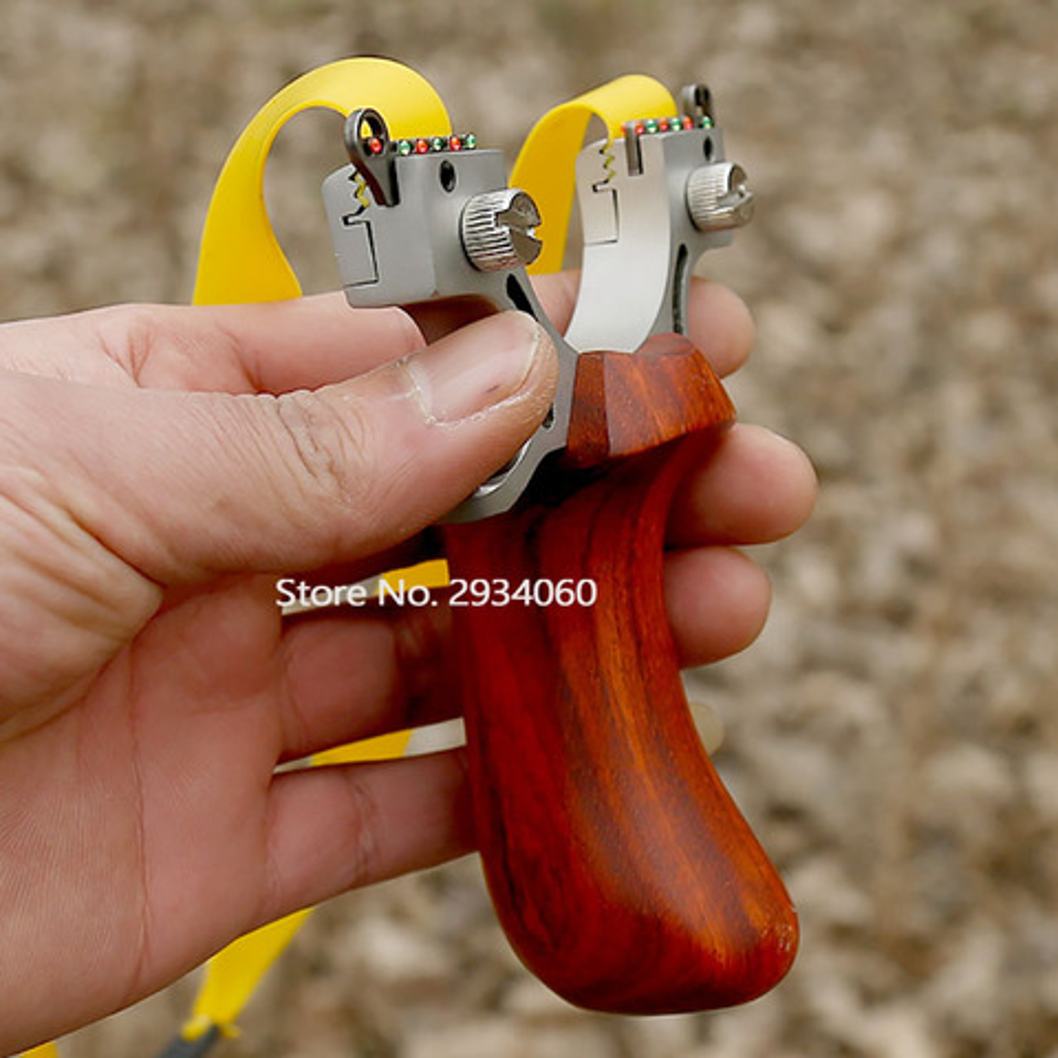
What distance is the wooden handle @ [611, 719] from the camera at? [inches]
about 11.1 inches
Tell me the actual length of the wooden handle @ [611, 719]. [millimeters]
about 90 millimeters
